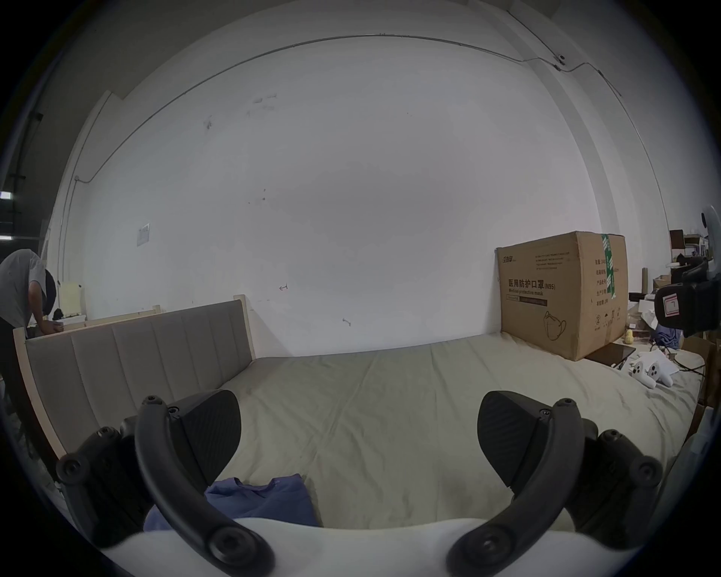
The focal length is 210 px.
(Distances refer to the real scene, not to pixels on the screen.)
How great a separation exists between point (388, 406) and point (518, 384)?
43.1cm

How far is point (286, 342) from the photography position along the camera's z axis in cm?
116.5

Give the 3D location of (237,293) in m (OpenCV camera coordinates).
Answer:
(-0.754, 0.022, 1.163)

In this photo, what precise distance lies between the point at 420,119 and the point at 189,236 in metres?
1.754

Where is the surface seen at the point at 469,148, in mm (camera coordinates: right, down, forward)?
(697, -906, 1063)

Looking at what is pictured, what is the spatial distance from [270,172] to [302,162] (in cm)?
20.7

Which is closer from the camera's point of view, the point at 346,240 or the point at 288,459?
the point at 288,459

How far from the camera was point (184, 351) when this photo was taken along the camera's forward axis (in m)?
0.605

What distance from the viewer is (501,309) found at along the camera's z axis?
112.0 centimetres

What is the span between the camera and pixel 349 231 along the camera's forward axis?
1128 mm

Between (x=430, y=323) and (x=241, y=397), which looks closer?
(x=241, y=397)

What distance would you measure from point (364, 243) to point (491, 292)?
0.798 meters

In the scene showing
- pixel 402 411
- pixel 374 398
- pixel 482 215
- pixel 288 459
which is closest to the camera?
pixel 288 459

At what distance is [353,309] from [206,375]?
79.7cm

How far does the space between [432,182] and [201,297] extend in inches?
64.27

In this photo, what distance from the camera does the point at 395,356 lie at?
992mm

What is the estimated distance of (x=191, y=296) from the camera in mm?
1172

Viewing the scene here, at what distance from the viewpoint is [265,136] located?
1108 mm

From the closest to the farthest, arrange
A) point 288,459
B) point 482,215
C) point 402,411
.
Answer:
point 288,459
point 402,411
point 482,215

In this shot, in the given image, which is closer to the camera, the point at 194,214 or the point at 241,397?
the point at 241,397

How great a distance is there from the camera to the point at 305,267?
114.5 cm

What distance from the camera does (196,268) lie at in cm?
116.3

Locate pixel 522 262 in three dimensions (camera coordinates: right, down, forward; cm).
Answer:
(81.8, -13.7, 87.4)
